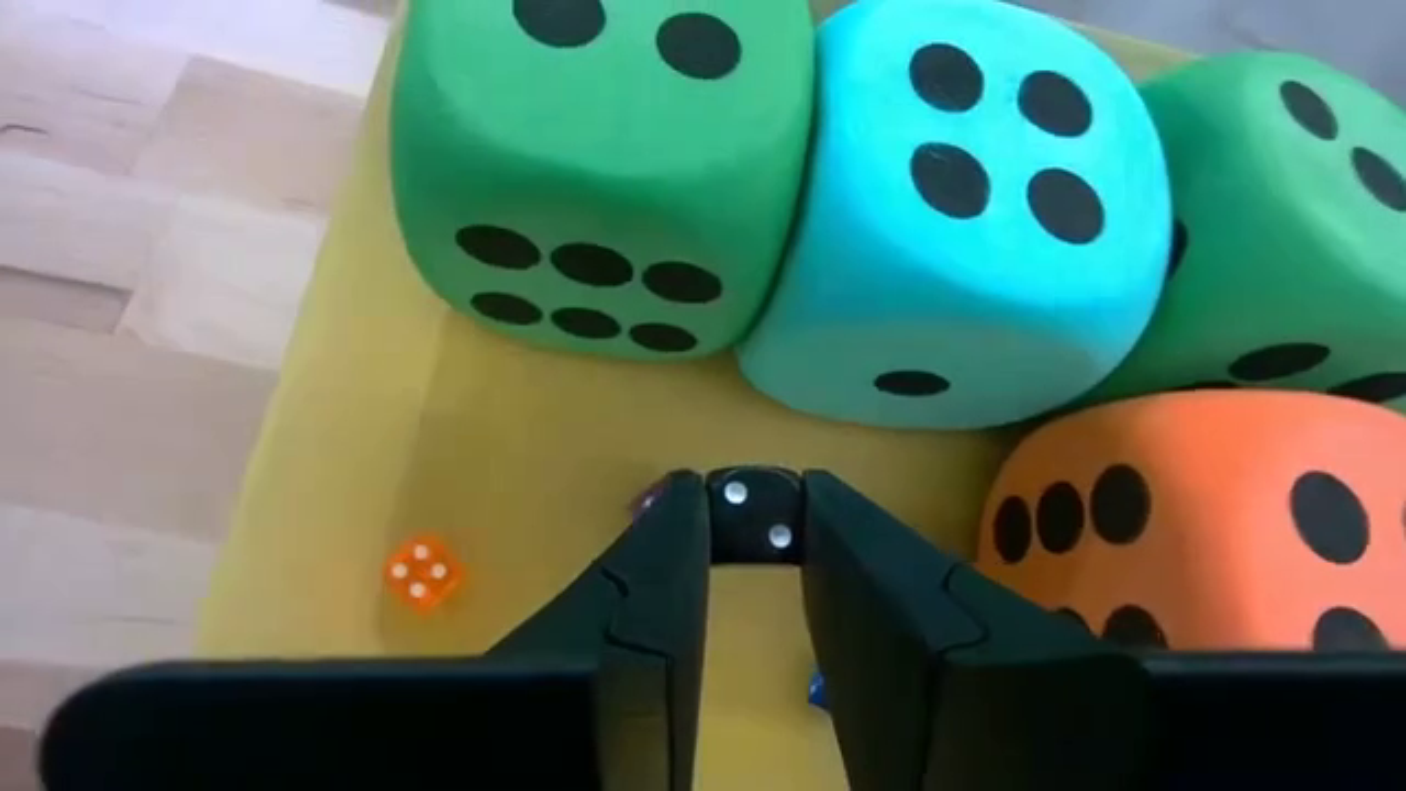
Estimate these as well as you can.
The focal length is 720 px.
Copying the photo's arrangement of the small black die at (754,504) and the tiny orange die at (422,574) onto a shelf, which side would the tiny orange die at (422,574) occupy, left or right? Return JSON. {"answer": "left"}
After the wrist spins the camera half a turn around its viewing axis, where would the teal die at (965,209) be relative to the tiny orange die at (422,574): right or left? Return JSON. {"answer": "left"}
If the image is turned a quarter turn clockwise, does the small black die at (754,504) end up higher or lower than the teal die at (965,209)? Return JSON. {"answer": "higher"}
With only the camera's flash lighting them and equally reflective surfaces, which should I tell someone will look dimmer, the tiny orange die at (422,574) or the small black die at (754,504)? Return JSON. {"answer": "the tiny orange die"}
